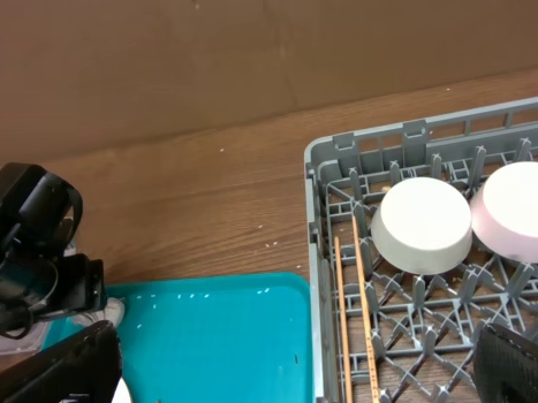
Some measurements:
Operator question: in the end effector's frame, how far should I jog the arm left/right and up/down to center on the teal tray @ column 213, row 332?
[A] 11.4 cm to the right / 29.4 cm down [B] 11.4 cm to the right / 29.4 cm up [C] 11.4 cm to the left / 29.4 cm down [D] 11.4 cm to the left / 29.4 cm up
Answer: [C]
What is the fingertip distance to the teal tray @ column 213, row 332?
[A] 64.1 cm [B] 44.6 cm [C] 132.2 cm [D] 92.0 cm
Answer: [B]
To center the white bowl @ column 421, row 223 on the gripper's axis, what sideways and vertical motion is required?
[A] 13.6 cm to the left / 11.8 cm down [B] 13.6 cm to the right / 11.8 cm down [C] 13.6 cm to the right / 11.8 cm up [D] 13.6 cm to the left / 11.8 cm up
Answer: [B]
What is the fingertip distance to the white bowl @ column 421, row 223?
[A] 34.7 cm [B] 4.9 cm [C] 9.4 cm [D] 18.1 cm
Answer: [A]
